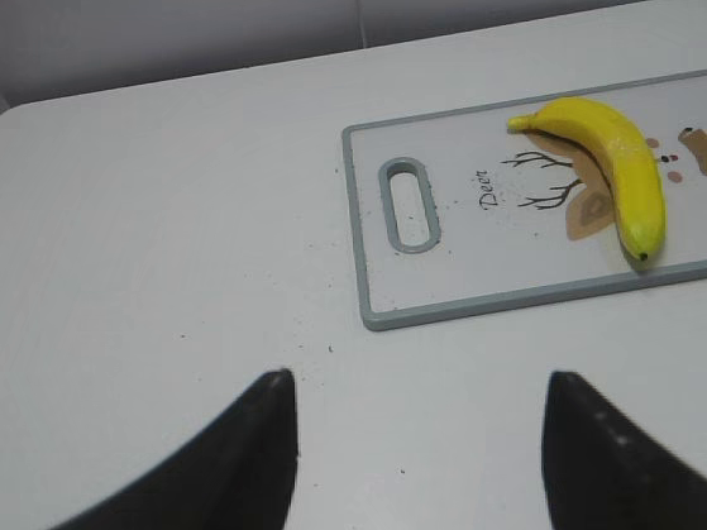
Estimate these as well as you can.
<question>How far apart are the jaw tips and the plastic banana at pixel <586, 122> in millimetres? Roughly is fine. Reply in plain English.</question>
<answer>I estimate 411 millimeters.</answer>
<question>Along the approach axis, how far is the white cutting board at pixel <507, 254> ahead of the jaws in millimetres? Roughly is fine. Reply in plain English.</question>
<answer>Around 312 millimeters forward.</answer>
<question>What side-to-side motion aligns the claw with the white cutting board at pixel <507, 254> in millimetres? Roughly is fine. Reply in plain English.</question>
<answer>For the white cutting board at pixel <507, 254>: 66 millimeters to the right.</answer>
